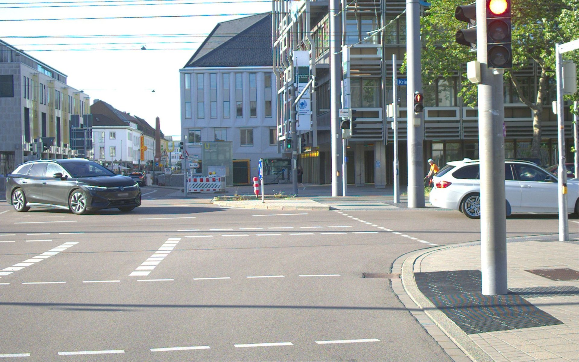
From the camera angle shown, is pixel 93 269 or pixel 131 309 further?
pixel 93 269

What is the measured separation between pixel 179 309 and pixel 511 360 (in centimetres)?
382

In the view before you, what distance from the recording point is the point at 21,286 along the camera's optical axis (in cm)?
1237

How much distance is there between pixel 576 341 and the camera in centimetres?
842

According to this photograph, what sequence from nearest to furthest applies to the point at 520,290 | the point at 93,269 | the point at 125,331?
the point at 125,331
the point at 520,290
the point at 93,269

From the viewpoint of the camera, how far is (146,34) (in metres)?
34.0

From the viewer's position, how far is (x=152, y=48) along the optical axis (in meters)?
37.1

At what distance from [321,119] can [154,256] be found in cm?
5077

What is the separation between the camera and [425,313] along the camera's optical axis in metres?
10.4

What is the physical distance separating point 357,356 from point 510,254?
864 centimetres

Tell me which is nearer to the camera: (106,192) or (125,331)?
(125,331)

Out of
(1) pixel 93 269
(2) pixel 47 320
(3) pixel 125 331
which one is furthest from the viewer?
(1) pixel 93 269

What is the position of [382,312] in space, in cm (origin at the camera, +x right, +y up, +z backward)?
(97, -136, -1046)

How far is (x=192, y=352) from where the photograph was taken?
27.3 feet

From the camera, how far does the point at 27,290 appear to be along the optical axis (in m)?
12.1

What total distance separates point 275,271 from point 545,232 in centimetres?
952

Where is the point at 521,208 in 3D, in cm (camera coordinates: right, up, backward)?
(575, -77, -2539)

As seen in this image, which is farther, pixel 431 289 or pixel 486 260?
pixel 486 260

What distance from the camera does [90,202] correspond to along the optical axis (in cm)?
2864

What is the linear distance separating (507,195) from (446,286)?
13.3 meters

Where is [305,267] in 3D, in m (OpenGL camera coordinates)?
(0.25, -1.27, -14.68)

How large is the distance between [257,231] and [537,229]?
242 inches

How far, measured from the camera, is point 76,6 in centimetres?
3383
